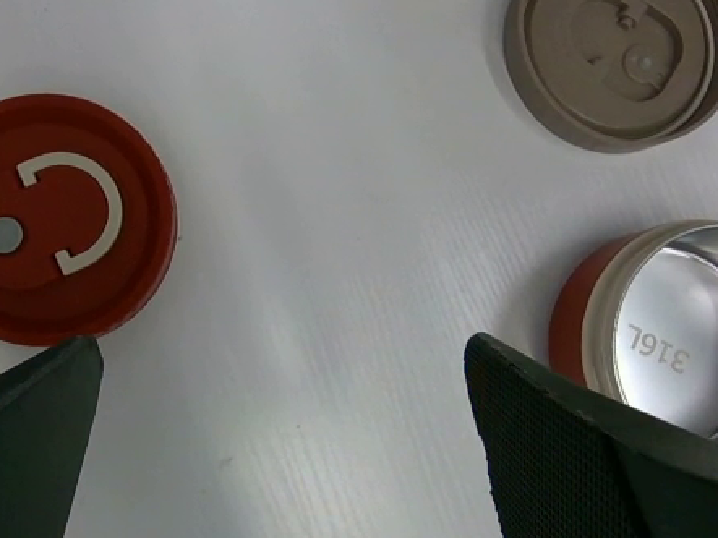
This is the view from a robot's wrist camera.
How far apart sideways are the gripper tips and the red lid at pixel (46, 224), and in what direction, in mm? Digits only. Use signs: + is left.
103
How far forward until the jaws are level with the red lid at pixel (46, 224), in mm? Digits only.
114
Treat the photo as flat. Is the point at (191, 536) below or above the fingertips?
below
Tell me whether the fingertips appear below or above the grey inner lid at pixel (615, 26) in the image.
below
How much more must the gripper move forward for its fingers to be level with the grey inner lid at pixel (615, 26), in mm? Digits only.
225
